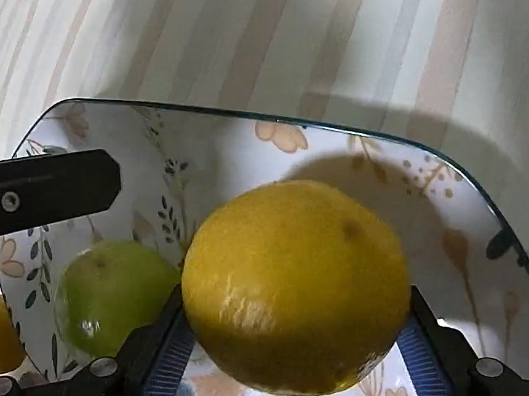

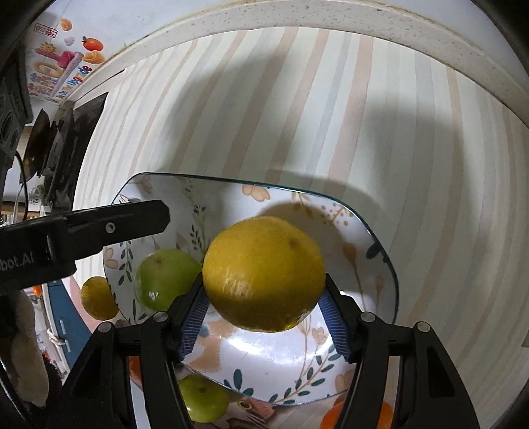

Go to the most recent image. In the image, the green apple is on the left.
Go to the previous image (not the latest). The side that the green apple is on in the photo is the left.
